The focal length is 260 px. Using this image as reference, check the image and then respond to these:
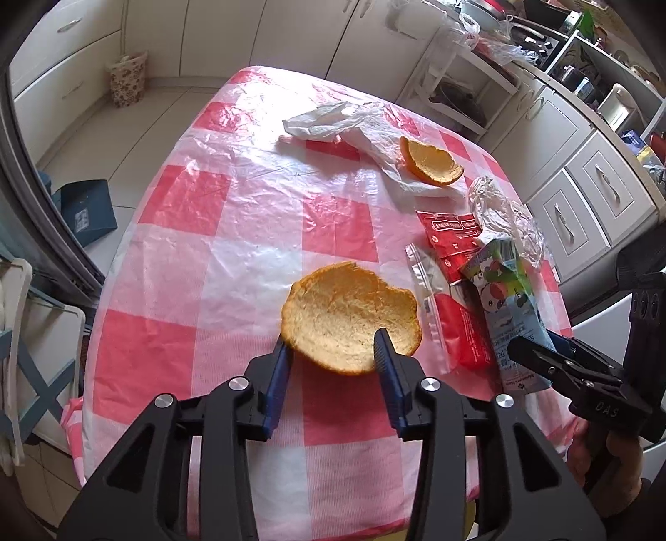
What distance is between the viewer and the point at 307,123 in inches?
8.39

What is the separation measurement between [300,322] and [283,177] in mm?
120

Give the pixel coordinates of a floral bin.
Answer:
(127, 79)

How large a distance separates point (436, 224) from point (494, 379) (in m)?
0.143

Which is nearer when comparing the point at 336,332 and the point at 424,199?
the point at 336,332

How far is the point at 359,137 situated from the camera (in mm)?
219

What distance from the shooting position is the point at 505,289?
15.7cm

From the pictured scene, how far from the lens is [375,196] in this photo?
0.211m

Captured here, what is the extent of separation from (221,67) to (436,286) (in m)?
1.329

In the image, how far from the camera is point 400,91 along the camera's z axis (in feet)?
3.289

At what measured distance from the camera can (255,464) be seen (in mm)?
90

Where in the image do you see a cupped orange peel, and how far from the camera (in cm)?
(350, 316), 12.4 cm

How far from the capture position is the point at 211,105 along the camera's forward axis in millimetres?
203

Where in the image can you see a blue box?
(85, 210)

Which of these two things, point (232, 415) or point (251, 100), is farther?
point (251, 100)

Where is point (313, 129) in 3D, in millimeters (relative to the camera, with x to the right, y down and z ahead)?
(-16, -126, 205)

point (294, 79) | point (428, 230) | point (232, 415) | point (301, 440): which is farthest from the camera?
point (294, 79)

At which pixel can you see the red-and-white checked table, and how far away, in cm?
(208, 200), 15.2 cm

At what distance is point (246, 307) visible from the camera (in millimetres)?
129

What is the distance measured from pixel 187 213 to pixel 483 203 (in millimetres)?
298

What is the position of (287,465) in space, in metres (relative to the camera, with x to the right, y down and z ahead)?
(-0.021, 0.092, 0.095)
